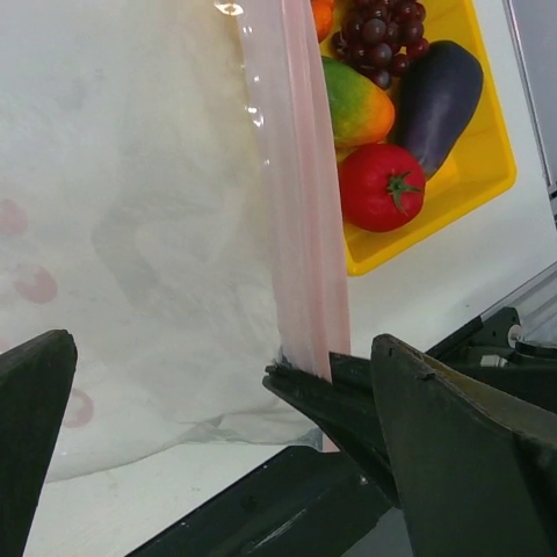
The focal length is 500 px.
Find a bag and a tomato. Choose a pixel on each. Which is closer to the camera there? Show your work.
Bag: at (44, 165), depth ≈ 36.6 cm
Tomato: at (383, 179), depth ≈ 42.9 cm
Compare the depths: 36.6 < 42.9
Closer: bag
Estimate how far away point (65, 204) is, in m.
0.373
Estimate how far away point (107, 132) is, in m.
0.387
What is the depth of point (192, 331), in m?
0.423
